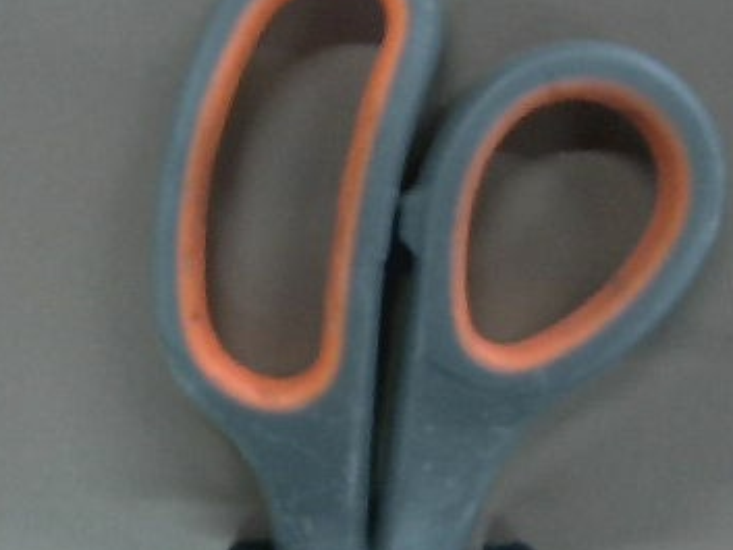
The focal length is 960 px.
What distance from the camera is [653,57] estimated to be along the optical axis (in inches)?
5.66

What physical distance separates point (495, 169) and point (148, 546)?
0.080 m

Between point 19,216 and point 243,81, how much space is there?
4.0cm

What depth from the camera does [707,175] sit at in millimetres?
144

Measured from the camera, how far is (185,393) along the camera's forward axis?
14.7 centimetres

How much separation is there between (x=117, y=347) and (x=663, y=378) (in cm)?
8.4

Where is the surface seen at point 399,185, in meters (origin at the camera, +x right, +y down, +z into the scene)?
(0.005, -0.013, 0.142)

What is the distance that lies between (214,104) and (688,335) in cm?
8.0

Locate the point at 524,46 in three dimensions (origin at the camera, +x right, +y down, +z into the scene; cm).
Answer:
(2.3, -3.4, 14.3)

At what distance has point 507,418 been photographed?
0.464ft

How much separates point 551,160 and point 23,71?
0.262ft

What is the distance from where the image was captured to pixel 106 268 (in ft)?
0.476

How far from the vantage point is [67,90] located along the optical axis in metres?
0.141

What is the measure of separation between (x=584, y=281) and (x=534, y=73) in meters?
0.032

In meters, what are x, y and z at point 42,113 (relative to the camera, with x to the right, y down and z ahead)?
(-0.049, -0.024, 0.142)

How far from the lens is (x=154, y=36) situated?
0.462 feet

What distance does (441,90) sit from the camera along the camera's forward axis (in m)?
0.144

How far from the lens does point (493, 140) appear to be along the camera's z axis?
140 mm
